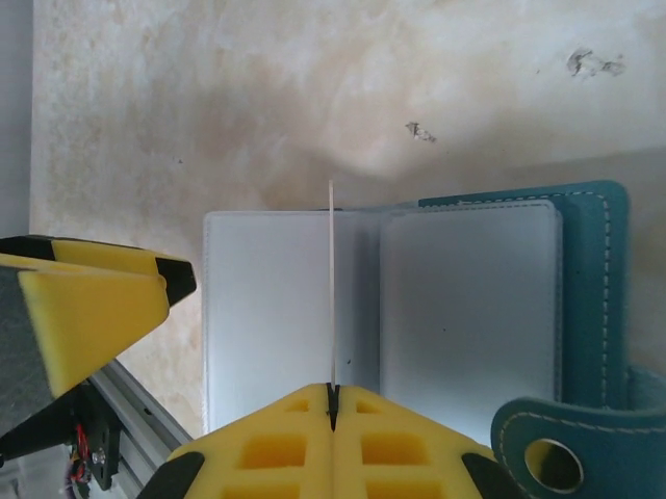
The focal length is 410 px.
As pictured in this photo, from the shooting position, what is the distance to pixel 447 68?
138mm

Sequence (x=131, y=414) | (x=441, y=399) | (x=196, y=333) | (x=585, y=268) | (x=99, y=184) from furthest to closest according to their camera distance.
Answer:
(x=99, y=184) → (x=131, y=414) → (x=196, y=333) → (x=441, y=399) → (x=585, y=268)

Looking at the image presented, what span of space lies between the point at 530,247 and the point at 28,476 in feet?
2.515

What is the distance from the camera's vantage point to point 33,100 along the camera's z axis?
547 millimetres

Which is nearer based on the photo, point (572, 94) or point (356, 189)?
point (572, 94)

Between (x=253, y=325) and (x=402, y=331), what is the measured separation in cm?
5.6

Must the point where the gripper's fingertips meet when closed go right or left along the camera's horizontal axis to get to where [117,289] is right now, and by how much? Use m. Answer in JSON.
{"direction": "left", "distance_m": 0.065}

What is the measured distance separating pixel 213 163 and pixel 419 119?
5.44 inches

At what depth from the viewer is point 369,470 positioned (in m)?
0.060

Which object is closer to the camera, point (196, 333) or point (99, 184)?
point (196, 333)

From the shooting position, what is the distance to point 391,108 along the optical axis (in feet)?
0.506

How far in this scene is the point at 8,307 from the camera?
105 mm

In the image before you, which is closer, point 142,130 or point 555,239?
point 555,239

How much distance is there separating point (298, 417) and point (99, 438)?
0.380 m

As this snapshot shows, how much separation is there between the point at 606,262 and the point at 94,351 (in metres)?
0.137

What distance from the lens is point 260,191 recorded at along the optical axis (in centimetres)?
21.0

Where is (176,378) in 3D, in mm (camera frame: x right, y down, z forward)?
(-108, 86, 280)

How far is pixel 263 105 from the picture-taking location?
8.12 inches

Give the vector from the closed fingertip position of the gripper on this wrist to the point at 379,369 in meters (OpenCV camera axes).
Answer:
(0.016, 0.006, 0.053)

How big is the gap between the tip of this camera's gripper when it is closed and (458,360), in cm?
4.7

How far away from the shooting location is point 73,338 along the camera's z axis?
0.111m

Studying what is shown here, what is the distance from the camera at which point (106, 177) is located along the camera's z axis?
1.187 feet

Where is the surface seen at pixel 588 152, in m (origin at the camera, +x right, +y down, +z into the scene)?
(0.070, -0.028, 0.111)

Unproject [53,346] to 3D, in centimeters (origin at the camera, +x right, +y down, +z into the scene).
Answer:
(-7.4, 2.5, 10.8)

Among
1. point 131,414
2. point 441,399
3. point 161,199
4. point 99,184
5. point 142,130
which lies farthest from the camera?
point 99,184

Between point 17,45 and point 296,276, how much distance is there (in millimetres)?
656

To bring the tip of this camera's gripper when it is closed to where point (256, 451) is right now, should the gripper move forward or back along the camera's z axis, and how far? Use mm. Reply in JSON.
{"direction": "back", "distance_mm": 23}
